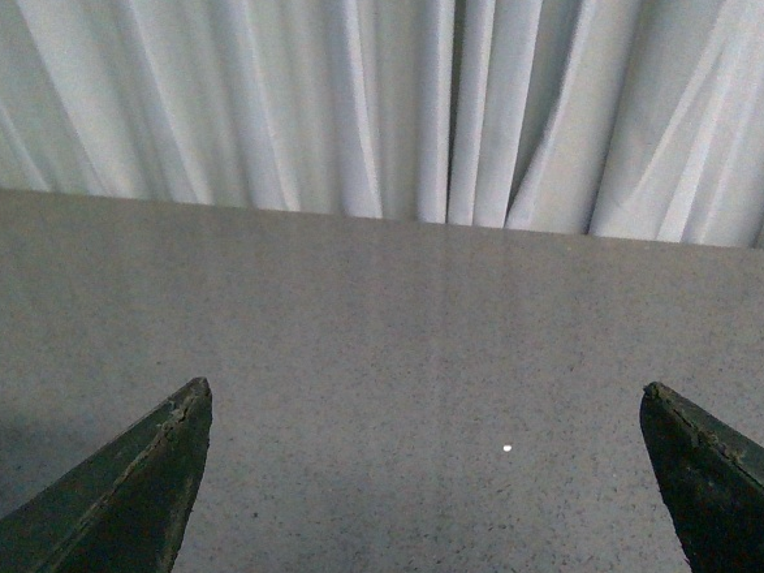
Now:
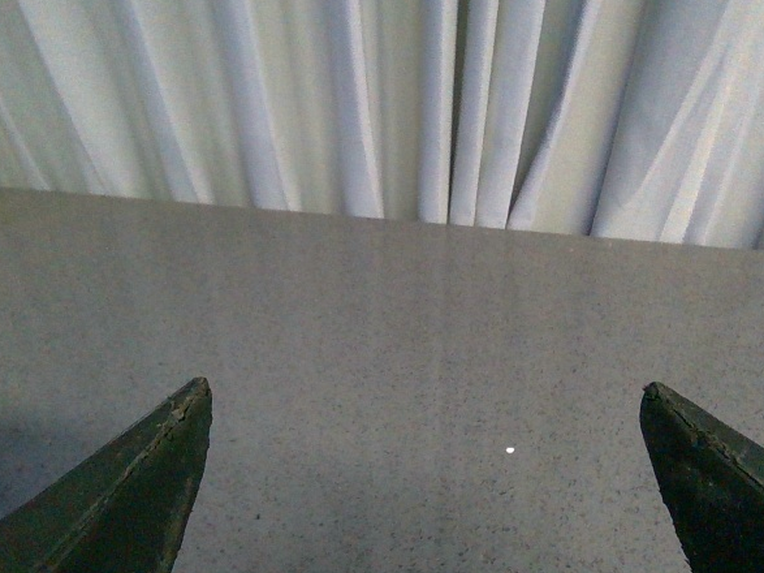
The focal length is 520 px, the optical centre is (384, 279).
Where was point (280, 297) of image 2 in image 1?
[278, 297]
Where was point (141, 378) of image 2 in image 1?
[139, 377]
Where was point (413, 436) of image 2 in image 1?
[410, 435]
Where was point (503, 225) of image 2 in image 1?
[501, 225]
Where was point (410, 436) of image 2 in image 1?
[407, 435]
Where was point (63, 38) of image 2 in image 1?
[62, 39]
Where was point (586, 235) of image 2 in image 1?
[584, 233]
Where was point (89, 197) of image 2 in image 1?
[88, 198]
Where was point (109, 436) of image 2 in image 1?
[108, 436]
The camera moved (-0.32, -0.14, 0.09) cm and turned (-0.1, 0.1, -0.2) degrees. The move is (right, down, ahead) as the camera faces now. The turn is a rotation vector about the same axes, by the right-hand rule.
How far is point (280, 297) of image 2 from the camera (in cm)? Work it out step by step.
In image 1: (278, 297)
Lens distortion: small
Without the rotation = (278, 297) rotated by (0.1, -0.1, 0.2) degrees = (277, 296)
Parallax in x = 277 − 280 = -3 px, too small to triangulate
Depth by eye ≈ 55.6 cm
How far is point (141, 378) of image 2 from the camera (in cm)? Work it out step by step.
In image 1: (139, 377)
Lens distortion: small
Without the rotation = (139, 377) rotated by (0.1, -0.1, 0.2) degrees = (138, 375)
Parallax in x = 138 − 141 = -3 px, too small to triangulate
Depth by eye ≈ 45.4 cm
